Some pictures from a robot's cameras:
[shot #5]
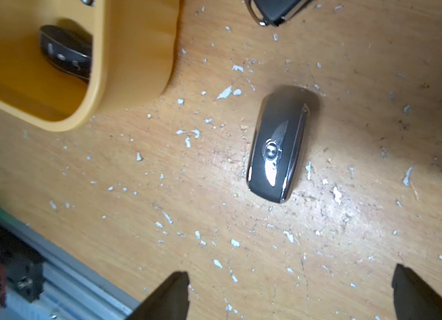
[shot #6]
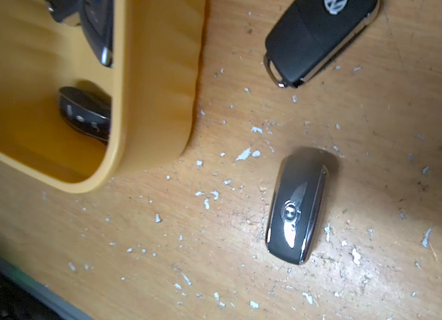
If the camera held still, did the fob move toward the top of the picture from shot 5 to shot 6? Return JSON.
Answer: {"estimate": "no"}
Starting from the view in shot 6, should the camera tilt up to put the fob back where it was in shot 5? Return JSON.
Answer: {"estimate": "no"}
